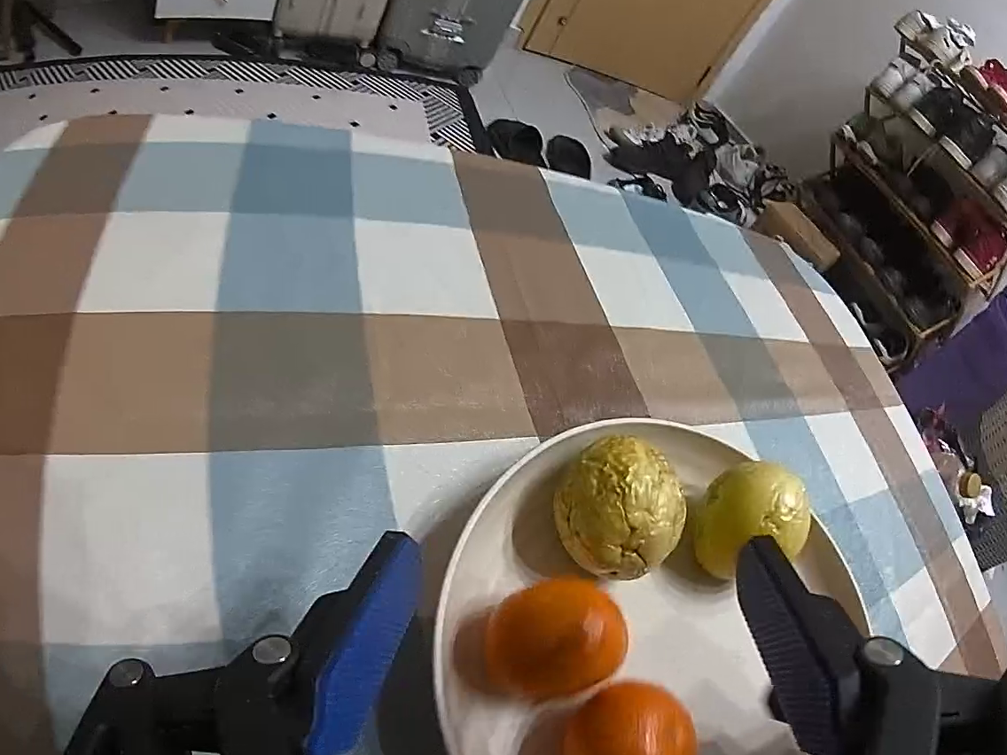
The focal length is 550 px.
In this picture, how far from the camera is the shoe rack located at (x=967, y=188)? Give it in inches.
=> 46.1 inches
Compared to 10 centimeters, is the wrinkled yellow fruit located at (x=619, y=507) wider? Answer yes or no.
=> no
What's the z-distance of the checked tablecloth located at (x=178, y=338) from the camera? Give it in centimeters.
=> 16.8 centimeters
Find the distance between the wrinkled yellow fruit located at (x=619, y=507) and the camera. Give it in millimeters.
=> 167 millimeters
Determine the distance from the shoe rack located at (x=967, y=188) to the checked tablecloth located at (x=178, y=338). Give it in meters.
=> 1.700 meters
